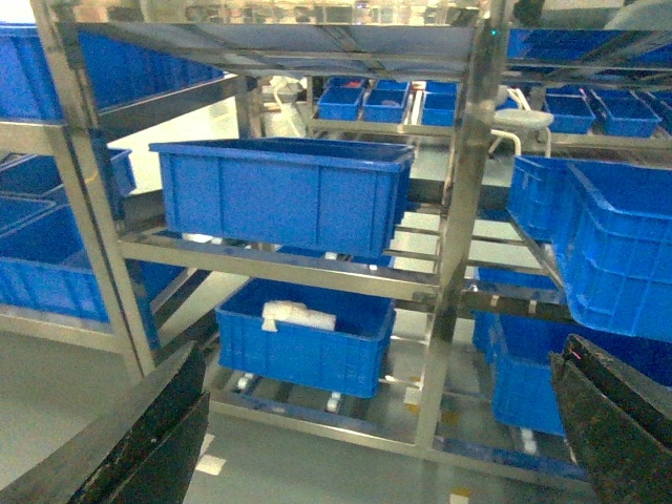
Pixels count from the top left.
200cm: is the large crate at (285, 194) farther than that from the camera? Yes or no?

no

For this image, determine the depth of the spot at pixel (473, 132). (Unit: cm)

57.1cm

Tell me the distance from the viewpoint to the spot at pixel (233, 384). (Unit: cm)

105.5cm

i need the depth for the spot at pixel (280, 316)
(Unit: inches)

39.4in

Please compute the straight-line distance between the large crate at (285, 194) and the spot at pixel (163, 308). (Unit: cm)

57.0cm

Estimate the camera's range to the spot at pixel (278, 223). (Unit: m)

0.781m

